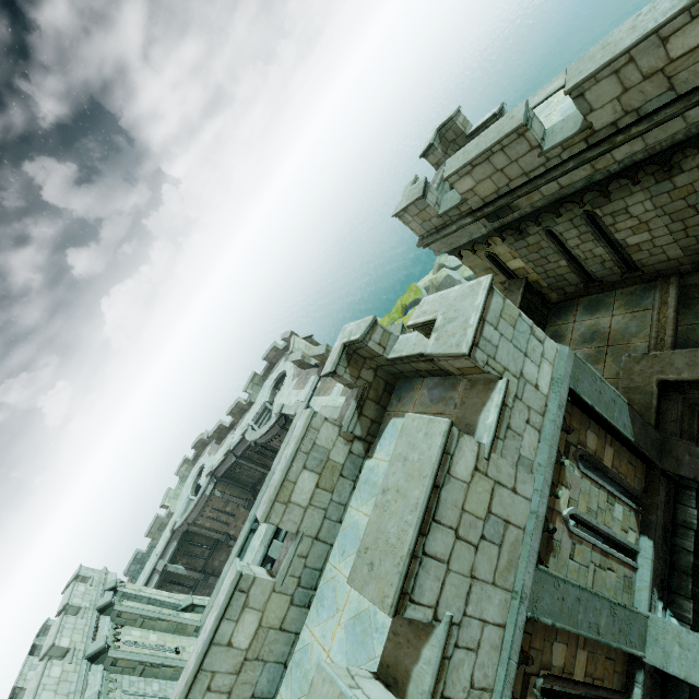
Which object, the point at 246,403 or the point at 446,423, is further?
the point at 246,403

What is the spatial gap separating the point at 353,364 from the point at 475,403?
10.4 feet

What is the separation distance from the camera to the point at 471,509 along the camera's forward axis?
4113 mm

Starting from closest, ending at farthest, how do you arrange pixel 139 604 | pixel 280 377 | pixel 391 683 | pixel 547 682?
1. pixel 391 683
2. pixel 547 682
3. pixel 139 604
4. pixel 280 377

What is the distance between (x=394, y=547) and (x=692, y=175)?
902 centimetres

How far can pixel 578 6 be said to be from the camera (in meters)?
75.4

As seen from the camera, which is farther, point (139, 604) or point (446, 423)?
point (139, 604)

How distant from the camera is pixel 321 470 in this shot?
689cm

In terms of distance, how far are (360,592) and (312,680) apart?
3.09 ft

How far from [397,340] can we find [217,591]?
20171 mm

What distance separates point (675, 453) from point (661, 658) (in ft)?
11.2

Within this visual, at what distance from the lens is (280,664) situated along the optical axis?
609cm

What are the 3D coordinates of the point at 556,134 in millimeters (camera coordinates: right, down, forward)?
(4273, -4430, 7215)

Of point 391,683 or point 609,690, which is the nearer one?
point 391,683

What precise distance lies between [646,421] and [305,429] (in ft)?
21.3

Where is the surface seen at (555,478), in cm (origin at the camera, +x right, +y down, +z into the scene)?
(317, 199, 538)

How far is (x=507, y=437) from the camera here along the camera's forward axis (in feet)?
15.1

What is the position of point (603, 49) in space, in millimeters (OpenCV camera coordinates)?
(4286, -5060, 5898)

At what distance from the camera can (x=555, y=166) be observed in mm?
7508

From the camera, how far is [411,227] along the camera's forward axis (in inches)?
429

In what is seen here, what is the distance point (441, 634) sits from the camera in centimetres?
367

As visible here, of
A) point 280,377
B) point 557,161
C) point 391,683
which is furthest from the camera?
point 280,377

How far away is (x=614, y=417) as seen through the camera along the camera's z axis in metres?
6.03
